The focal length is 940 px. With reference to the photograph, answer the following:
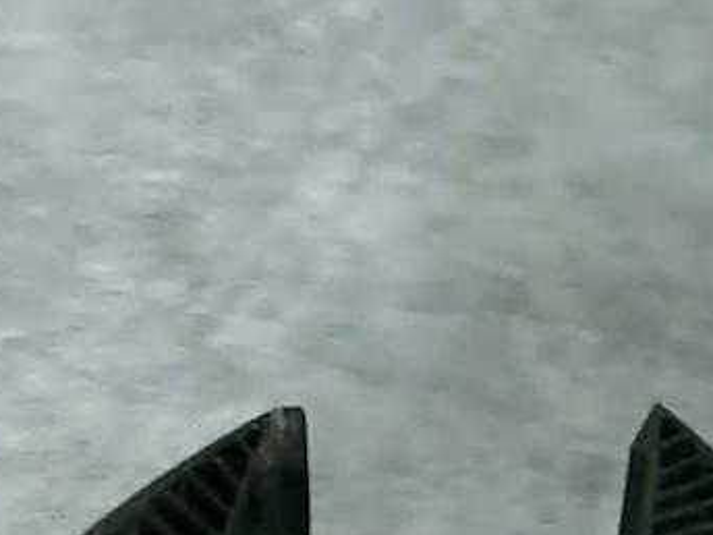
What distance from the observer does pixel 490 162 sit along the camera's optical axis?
6.46 inches

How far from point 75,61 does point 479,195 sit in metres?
0.072

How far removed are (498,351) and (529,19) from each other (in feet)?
0.193

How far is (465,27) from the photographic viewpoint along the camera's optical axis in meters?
0.157

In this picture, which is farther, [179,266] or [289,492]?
[179,266]

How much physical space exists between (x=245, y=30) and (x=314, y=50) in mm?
12

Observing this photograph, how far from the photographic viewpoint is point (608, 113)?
162 mm

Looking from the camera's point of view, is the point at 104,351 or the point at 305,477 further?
the point at 104,351

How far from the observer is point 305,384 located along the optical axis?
0.575 ft

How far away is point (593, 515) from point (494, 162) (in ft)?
0.242

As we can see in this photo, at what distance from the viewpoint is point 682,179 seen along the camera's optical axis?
6.48 inches

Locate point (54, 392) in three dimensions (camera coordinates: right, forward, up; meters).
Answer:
(-0.056, 0.175, -0.023)

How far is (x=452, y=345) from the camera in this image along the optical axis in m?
0.173

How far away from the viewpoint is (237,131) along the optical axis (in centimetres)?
16.2

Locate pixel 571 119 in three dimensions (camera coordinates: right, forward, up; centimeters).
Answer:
(3.6, 16.2, 2.5)

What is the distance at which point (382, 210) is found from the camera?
16.6 centimetres

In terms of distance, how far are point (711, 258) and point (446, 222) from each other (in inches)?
1.86

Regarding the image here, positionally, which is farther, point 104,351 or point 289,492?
point 104,351

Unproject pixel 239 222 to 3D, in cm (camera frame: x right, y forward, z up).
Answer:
(-2.1, 16.6, 0.8)

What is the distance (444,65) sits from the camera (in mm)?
159
